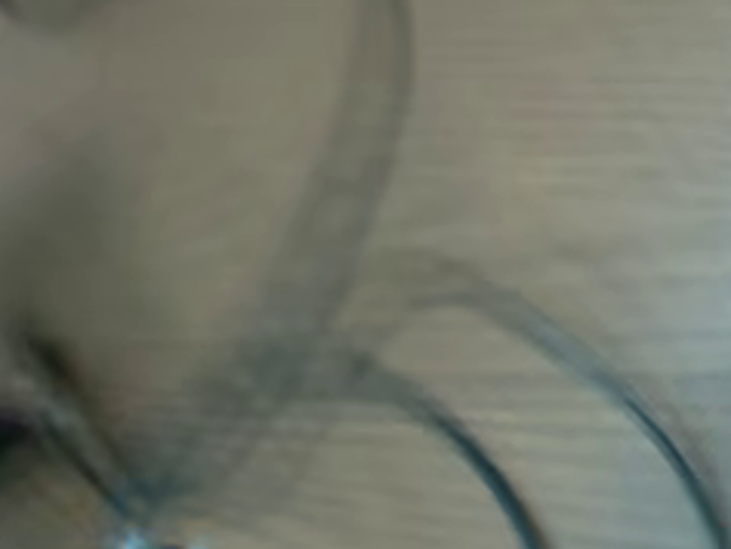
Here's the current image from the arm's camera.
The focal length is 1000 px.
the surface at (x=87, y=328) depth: 0.391 meters
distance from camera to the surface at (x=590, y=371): 0.266 meters
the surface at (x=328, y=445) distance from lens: 0.318 meters
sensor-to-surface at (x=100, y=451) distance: 0.381 meters
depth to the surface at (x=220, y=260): 0.353 meters
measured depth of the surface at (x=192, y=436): 0.354 meters
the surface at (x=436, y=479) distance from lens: 0.293 meters
